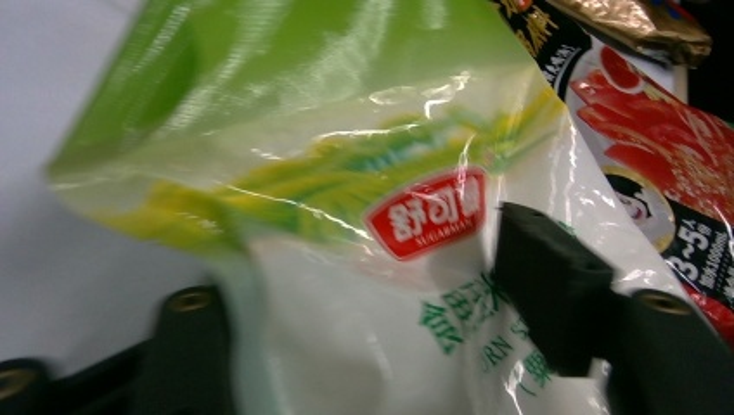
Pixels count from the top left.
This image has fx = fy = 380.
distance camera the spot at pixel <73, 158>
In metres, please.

Maybe 0.09 m.

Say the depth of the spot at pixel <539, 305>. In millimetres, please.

Looks like 80 mm.

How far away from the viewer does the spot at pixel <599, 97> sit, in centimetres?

17 cm, roughly.

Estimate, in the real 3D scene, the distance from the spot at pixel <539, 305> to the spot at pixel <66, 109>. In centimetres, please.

Around 14 cm.

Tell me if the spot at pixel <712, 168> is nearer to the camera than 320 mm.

yes

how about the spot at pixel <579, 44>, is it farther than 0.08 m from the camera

yes

